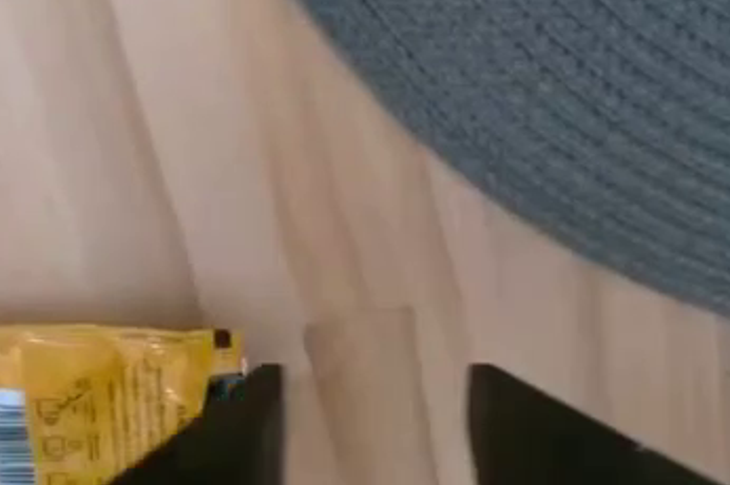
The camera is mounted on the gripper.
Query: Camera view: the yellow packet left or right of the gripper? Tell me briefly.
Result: left
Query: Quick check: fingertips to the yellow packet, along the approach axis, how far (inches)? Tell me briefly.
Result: 1.8 inches forward.
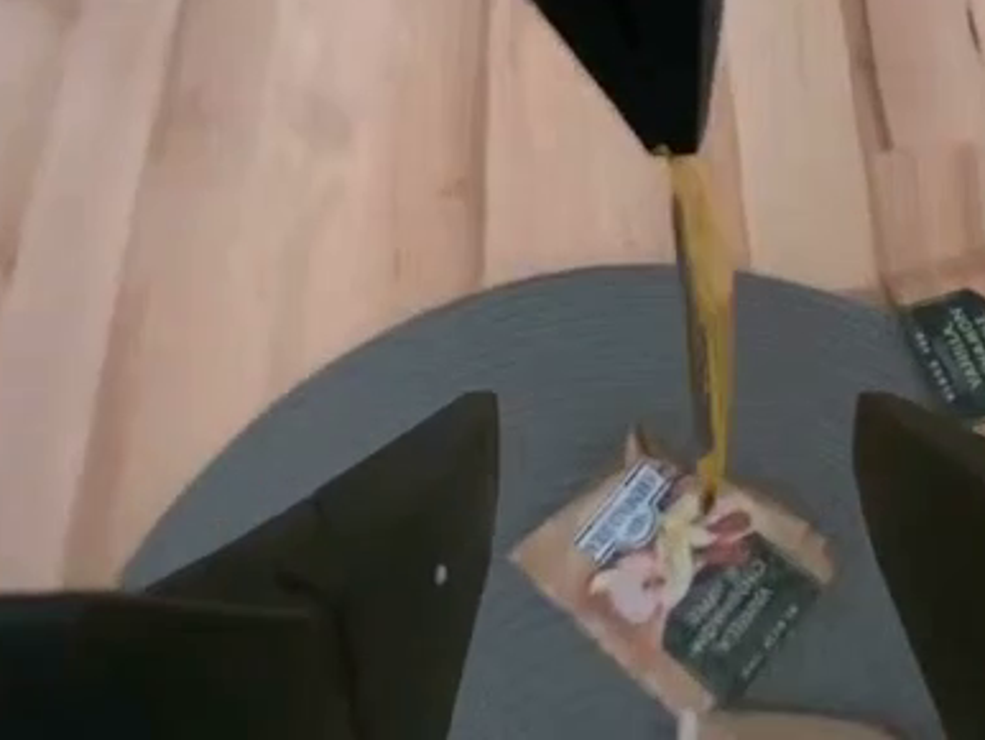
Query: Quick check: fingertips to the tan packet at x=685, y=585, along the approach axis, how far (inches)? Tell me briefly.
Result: 3.8 inches forward.
